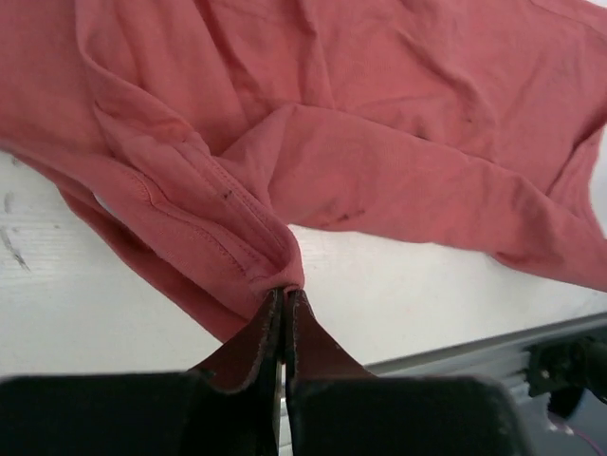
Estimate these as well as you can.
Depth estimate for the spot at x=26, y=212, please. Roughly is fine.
8 in
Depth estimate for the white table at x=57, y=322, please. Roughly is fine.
9 in
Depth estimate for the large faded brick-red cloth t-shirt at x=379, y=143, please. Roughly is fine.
11 in
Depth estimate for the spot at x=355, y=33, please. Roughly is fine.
10 in
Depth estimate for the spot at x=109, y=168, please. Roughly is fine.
7 in
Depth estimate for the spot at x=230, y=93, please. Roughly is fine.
9 in
